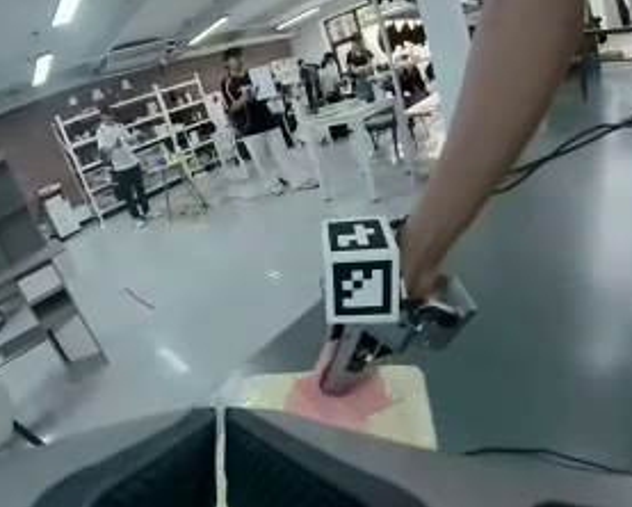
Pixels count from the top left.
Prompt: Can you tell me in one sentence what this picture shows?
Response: A tilted view of a bright indoor workspace where an arm reaches in with a hand-held device bearing a black-and-white marker cube, while several people stand among shelves and tables in the background.

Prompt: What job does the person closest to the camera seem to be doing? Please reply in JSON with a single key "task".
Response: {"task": "using a hand-held gripper to press or move something pink on a pale yellow surface"}

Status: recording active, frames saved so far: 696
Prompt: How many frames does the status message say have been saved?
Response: 696 frames

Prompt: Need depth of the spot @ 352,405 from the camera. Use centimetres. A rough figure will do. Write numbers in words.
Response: forty centimetres

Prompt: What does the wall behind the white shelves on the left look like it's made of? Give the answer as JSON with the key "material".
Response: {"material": "brick"}

